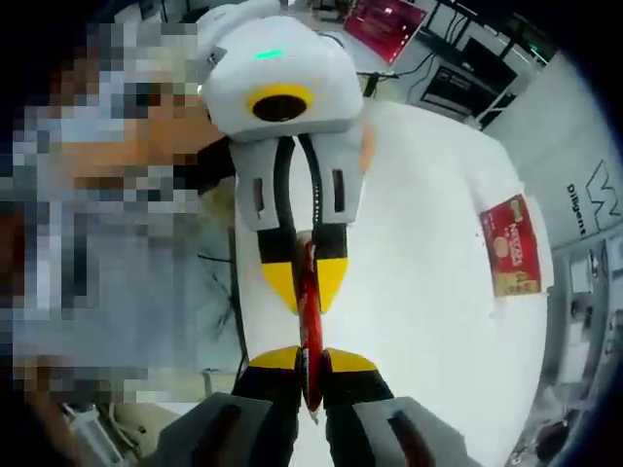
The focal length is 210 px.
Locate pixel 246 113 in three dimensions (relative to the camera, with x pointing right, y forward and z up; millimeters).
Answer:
(-31, 78, 65)

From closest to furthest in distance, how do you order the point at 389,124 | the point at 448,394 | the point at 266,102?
1. the point at 266,102
2. the point at 448,394
3. the point at 389,124

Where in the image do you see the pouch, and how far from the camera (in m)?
[308, 321], 0.124 m

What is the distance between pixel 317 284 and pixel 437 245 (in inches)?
15.13

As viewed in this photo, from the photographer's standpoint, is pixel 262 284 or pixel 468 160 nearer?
pixel 262 284

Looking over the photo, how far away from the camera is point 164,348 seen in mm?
337

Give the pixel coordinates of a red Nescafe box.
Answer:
(510, 258)

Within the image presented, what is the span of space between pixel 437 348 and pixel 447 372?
8.1 centimetres

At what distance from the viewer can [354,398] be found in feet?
0.199

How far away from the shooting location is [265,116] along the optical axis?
7.9 cm

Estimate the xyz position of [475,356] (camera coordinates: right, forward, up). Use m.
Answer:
(0.425, 0.358, -0.274)

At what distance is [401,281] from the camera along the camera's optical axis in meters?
0.377

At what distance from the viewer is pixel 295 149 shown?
1.368 feet

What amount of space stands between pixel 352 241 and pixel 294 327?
7.44 inches

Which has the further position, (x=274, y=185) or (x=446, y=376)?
(x=446, y=376)

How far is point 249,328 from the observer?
1.080 feet

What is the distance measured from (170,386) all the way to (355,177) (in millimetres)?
599

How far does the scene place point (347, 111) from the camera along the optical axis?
0.275ft

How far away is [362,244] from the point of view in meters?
0.384
